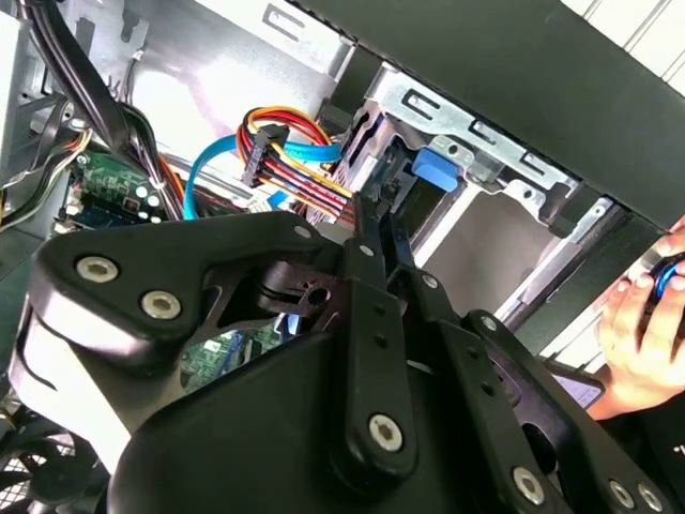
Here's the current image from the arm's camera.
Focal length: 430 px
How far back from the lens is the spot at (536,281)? 0.170 m
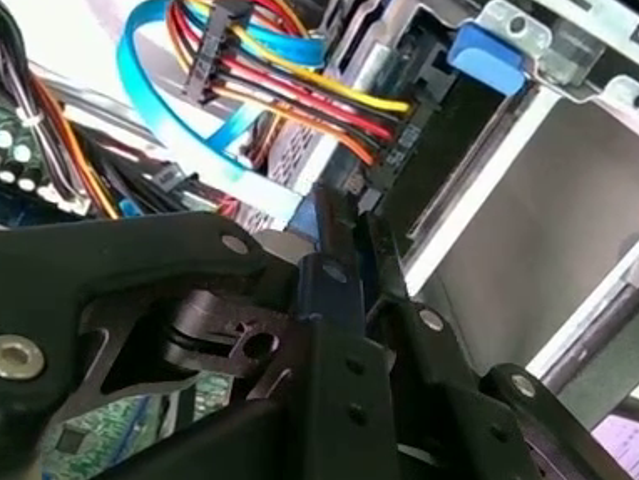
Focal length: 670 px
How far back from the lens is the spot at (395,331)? 0.126 m
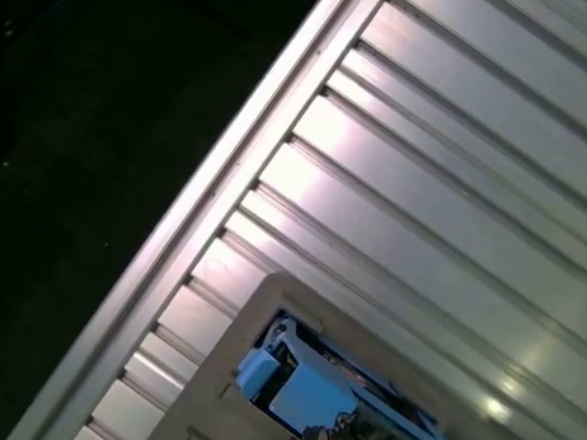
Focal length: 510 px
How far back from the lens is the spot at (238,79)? 1.170 m
